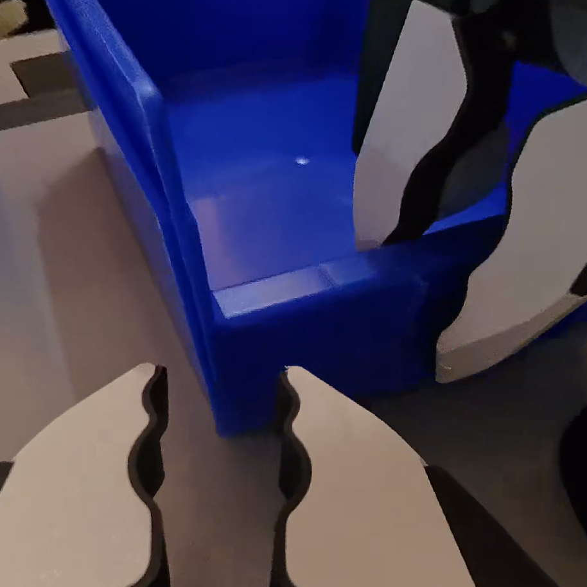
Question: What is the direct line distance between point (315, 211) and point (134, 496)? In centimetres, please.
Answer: Just about 22.9 centimetres.

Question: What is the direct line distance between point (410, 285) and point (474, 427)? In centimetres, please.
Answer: Just about 8.3 centimetres.

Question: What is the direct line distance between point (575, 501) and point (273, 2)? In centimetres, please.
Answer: Just about 34.7 centimetres.

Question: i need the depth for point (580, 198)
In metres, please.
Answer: Depth: 0.130 metres.

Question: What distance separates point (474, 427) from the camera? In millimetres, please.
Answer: Point (474, 427) sits about 206 millimetres away.

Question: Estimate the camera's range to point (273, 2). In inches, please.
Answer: Roughly 15.3 inches.

